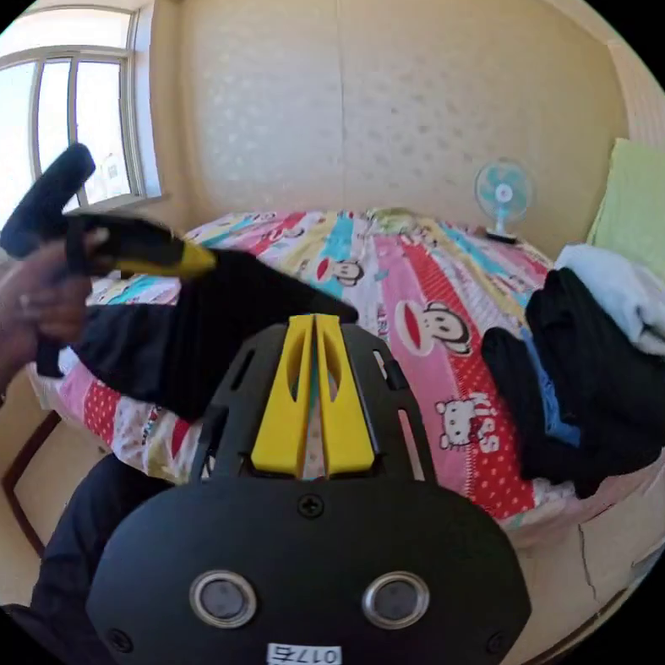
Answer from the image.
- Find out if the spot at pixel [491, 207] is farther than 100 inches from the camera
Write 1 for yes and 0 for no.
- 0
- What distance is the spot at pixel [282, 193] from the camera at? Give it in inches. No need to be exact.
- 58 inches
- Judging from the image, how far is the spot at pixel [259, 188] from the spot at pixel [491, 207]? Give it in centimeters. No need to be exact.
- 157 centimeters
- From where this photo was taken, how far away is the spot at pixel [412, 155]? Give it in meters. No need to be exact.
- 1.19 meters
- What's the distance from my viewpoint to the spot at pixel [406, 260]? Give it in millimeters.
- 799 millimeters
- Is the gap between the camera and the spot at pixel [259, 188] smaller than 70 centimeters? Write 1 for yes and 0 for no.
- 0
